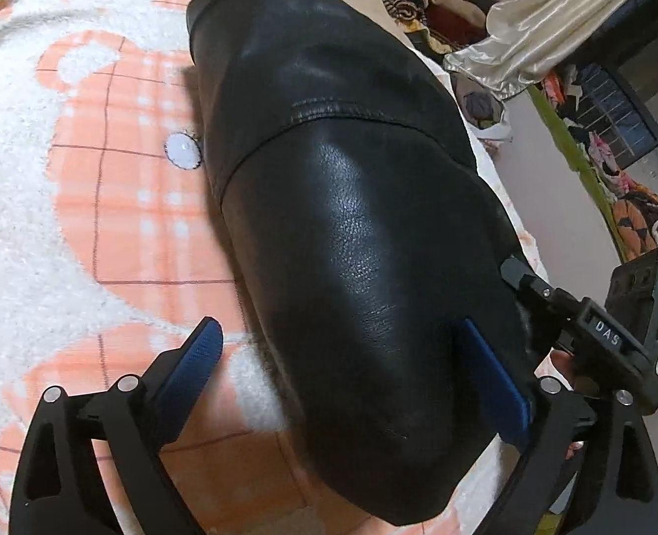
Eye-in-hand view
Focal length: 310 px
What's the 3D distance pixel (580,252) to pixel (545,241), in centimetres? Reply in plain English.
The straight-line distance between pixel (580,252) and pixel (545,241) is 22.4 centimetres.
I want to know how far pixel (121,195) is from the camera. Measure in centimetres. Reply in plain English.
The z-distance from the camera to pixel (121,195) is 13.4 centimetres.
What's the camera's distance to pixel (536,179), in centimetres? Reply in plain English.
In this image, the depth of pixel (536,179) is roughly 136.6 centimetres.
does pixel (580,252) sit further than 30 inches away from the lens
yes
